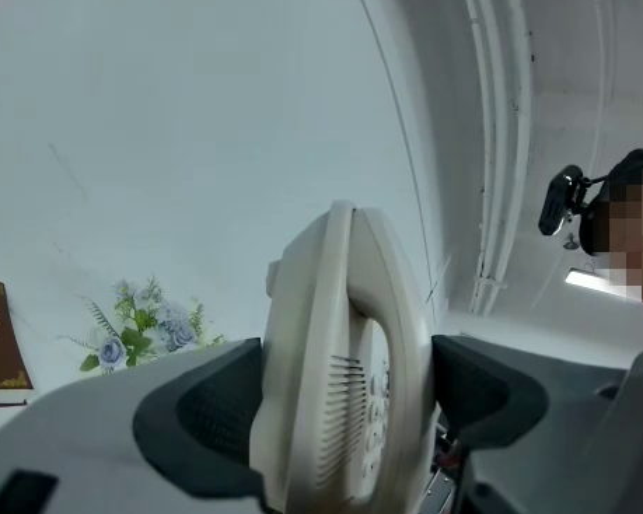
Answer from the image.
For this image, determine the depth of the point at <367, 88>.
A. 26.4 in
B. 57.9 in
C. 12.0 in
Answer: A
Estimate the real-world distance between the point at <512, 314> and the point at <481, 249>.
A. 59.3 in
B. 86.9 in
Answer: A
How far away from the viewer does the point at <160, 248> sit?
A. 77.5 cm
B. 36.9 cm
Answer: B
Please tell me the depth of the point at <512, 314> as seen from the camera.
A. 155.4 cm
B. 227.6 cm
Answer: B
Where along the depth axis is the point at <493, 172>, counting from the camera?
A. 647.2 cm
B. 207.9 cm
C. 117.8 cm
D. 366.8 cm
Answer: C
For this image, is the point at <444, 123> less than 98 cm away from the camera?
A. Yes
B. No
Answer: B
